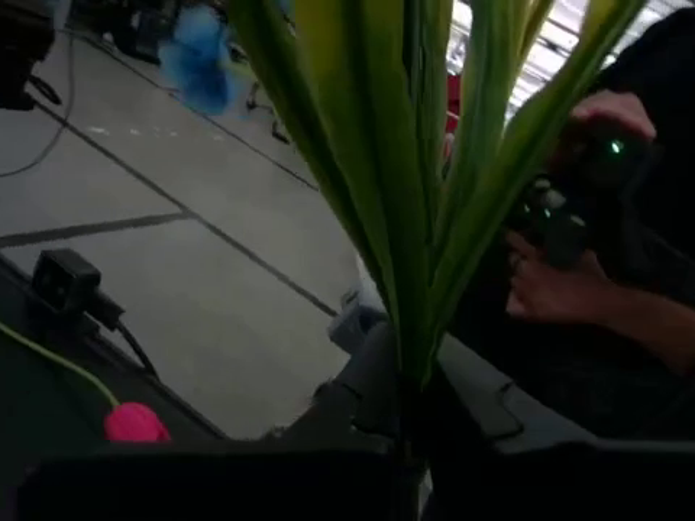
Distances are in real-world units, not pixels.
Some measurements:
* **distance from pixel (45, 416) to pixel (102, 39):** 5.61 m
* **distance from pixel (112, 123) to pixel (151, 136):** 0.25 m
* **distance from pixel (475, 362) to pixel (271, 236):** 2.86 m
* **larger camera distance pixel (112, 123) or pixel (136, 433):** Pixel (112, 123)
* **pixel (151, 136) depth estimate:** 3.35 m
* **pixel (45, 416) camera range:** 0.35 m
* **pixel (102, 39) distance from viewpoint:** 4.89 m
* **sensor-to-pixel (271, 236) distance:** 2.89 m
